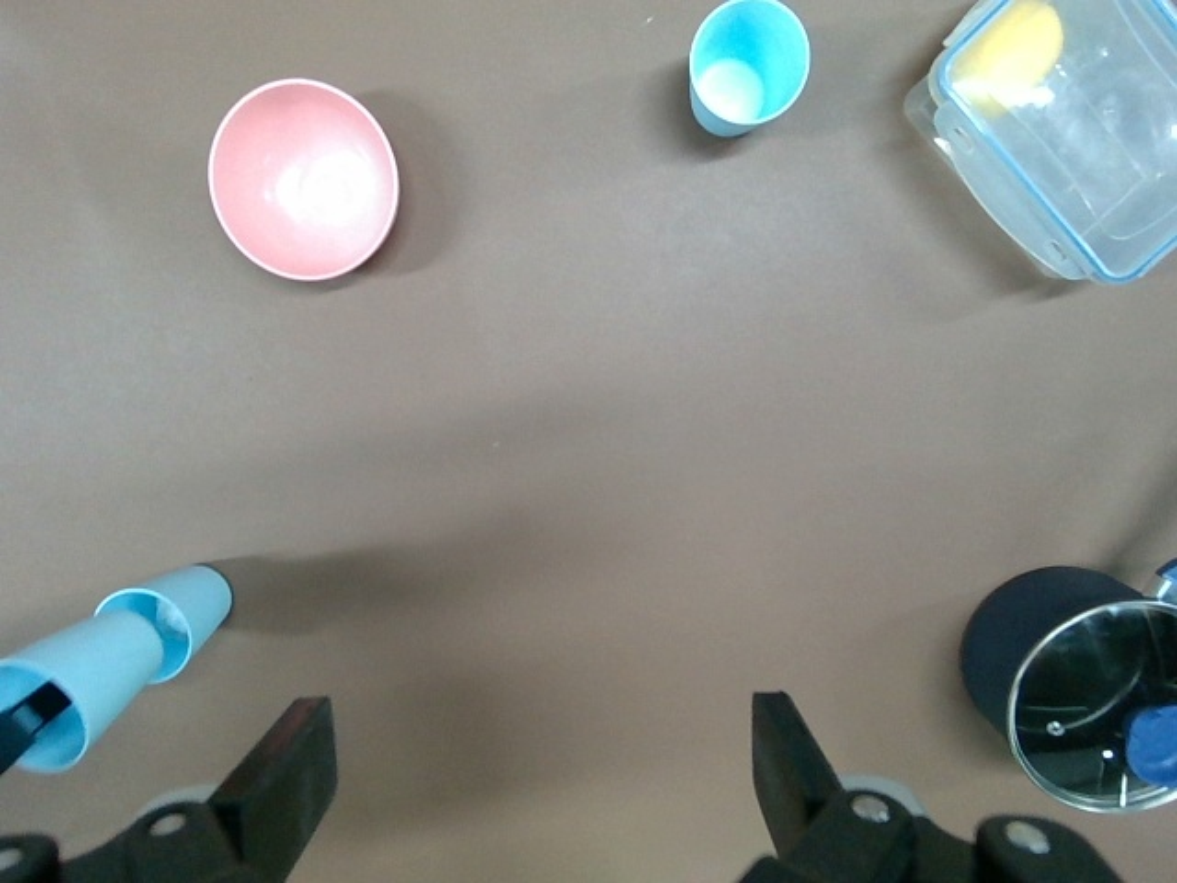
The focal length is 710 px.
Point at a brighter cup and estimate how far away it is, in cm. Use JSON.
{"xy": [749, 50], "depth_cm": 51.1}
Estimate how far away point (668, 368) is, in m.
0.568
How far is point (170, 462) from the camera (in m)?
0.593
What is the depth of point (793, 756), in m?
0.120
